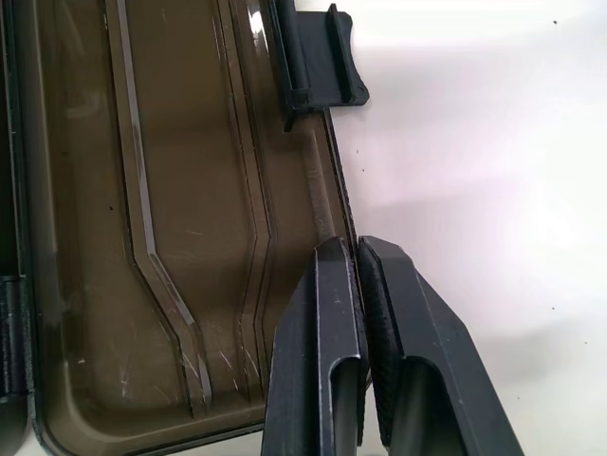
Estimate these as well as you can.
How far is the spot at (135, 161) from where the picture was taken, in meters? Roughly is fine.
0.10 meters
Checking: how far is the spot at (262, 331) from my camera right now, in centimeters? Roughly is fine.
10 centimeters
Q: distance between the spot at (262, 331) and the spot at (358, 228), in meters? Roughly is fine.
0.04 meters
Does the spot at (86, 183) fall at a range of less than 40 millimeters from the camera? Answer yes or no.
No
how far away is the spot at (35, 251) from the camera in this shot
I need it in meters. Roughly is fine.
0.09 meters
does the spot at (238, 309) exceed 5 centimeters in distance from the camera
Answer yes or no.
Yes
